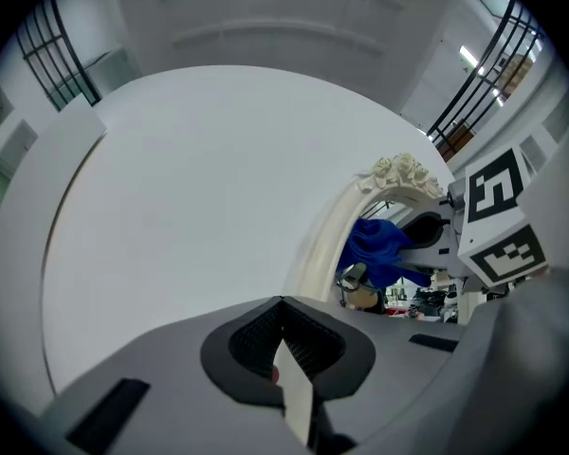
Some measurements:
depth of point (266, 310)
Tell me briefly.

By my estimate, point (266, 310) is 8.3 centimetres from the camera.

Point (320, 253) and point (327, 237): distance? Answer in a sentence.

Point (327, 237) lies at a distance from point (320, 253) of about 2.4 centimetres.

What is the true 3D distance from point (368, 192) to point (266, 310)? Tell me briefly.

Straight-line distance, point (368, 192) to point (266, 310): 22.5 centimetres.

